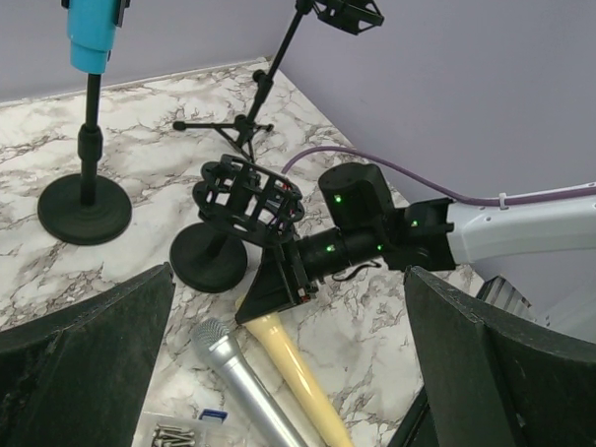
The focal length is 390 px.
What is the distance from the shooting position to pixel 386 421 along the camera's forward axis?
0.532 m

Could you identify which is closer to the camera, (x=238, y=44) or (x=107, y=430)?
(x=107, y=430)

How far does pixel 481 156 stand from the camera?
0.752 m

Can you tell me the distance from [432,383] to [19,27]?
0.640m

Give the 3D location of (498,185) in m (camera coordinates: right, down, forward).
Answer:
(0.398, -0.075, 0.755)

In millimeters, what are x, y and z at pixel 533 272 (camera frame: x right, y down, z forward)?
(491, 102, 790)

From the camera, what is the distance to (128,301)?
11.4cm

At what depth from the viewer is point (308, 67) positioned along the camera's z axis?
3.004 ft

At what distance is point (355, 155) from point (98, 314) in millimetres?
806

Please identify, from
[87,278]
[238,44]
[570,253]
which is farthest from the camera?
[238,44]

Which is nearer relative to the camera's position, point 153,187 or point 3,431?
point 3,431

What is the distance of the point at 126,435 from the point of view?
0.112 meters

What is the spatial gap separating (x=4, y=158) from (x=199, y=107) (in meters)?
0.326

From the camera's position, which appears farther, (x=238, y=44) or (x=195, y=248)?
(x=238, y=44)

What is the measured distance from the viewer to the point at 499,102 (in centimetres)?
69.4

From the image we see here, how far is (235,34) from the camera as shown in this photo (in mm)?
812

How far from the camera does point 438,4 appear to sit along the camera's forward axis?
2.270ft

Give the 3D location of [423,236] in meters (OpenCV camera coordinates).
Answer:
(0.137, 0.015, 0.421)

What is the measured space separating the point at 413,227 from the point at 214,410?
0.294 metres

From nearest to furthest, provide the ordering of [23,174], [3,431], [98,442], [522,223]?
[3,431] < [98,442] < [522,223] < [23,174]

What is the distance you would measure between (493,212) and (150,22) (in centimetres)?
60.2

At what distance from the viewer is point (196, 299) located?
0.514 meters

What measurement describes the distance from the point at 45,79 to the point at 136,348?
0.628 m
